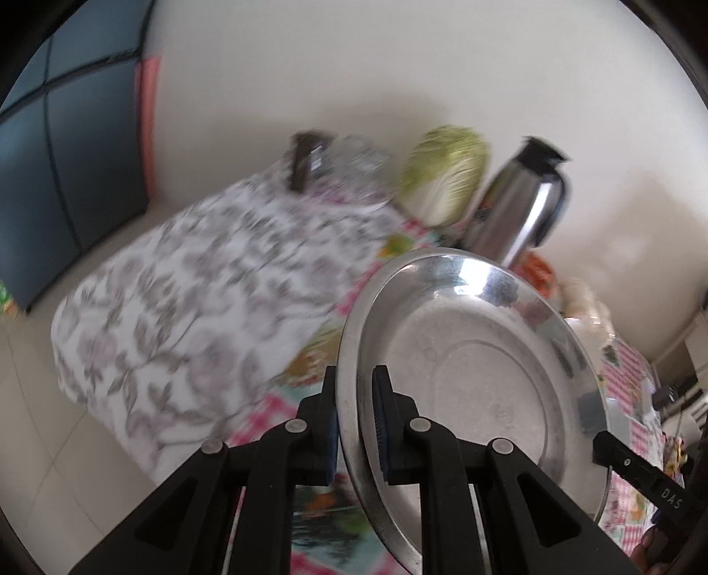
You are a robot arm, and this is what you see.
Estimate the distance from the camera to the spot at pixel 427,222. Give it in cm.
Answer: 49.5 centimetres
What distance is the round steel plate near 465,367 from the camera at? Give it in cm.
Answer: 16.2 centimetres
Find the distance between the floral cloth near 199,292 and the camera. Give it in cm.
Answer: 30.0 centimetres
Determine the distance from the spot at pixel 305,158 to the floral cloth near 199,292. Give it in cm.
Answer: 29.0 centimetres
